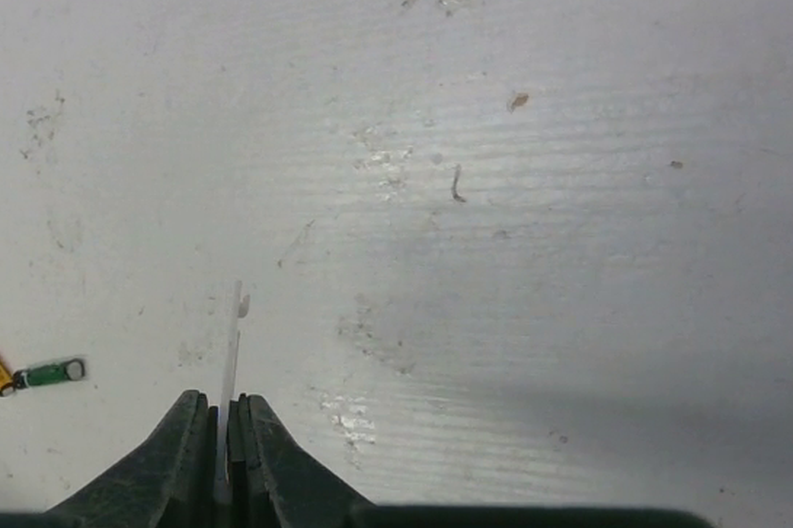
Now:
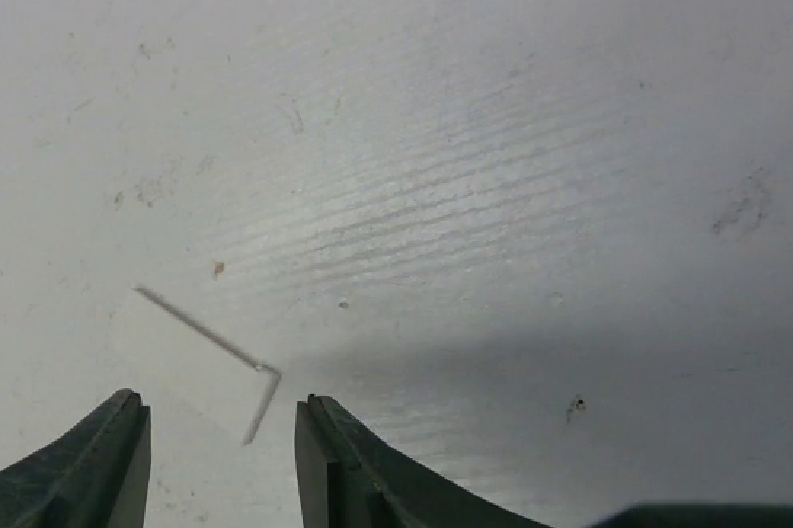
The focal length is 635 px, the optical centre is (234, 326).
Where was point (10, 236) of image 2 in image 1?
[245, 28]
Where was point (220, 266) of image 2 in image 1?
[517, 98]
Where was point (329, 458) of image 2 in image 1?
on the gripper
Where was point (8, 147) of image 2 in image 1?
out of view
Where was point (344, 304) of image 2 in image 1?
[670, 163]
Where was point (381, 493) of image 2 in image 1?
on the gripper
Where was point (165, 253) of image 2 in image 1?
[447, 74]
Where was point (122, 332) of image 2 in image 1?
[362, 155]
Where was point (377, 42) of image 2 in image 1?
out of view
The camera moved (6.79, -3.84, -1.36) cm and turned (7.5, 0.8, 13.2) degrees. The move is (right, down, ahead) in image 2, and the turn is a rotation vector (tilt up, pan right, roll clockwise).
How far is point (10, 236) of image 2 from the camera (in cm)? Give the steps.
Same point in image 1: (245, 28)
Lens distortion: small
Corrected for the turn = (245, 28) rotated by (-7.5, -0.8, -13.2) degrees = (180, 129)
Disparity in x = 180 - 10 = 170 px
Pixels from centre = 180 - 234 = -54 px
Depth = (focal length * move right - pixels from centre * move ahead) / disparity = (635 * 6.79 - (-54) * (-1.36)) / 170 = (4311.65 - 73.44) / 170 = 4238.21 / 170 = 24.9 cm
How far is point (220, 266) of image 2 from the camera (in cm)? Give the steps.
Same point in image 1: (517, 98)
Lens distortion: small
Corrected for the turn = (517, 98) rotated by (-7.5, -0.8, -13.2) degrees = (447, 135)
Disparity in x = 447 - 220 = 227 px
Pixels from centre = 447 - 234 = 213 px
Depth = (focal length * move right - pixels from centre * move ahead) / disparity = (635 * 6.79 - 213 * (-1.36)) / 227 = (4311.65 - (-289.68)) / 227 = 4601.33 / 227 = 20.3 cm
